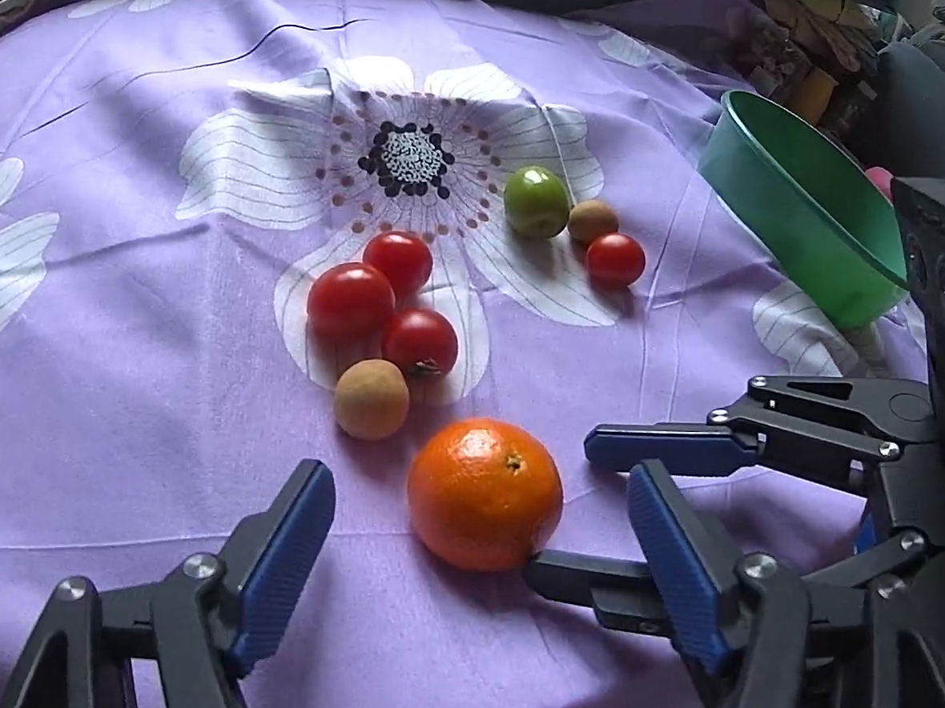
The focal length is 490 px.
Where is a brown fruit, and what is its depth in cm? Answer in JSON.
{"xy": [371, 397], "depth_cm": 14.6}
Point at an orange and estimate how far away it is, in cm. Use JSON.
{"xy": [485, 494], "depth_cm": 12.0}
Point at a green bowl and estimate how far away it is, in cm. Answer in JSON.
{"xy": [800, 217], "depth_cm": 22.3}
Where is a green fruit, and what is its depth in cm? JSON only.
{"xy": [536, 201], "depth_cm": 22.3}
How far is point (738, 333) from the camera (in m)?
0.230
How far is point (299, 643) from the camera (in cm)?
9.8
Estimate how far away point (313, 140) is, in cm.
21.3
